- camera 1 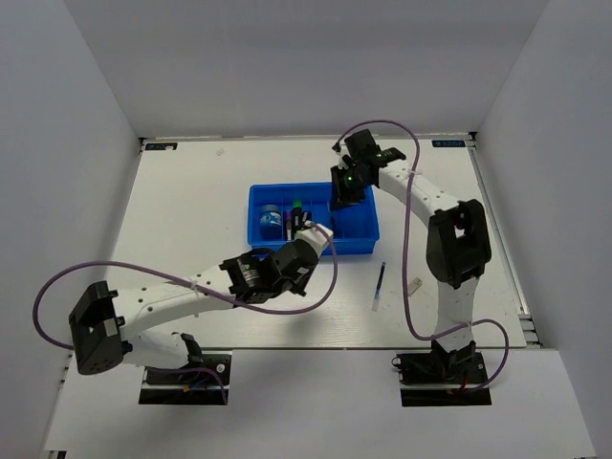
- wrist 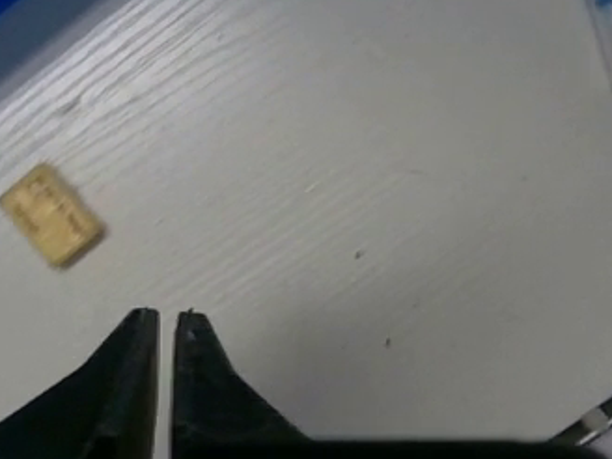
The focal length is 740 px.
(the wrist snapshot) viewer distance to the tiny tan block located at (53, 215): 25.2 cm.
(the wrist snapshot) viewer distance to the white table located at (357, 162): 27.9 cm.
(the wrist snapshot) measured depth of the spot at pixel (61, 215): 25.2 cm.
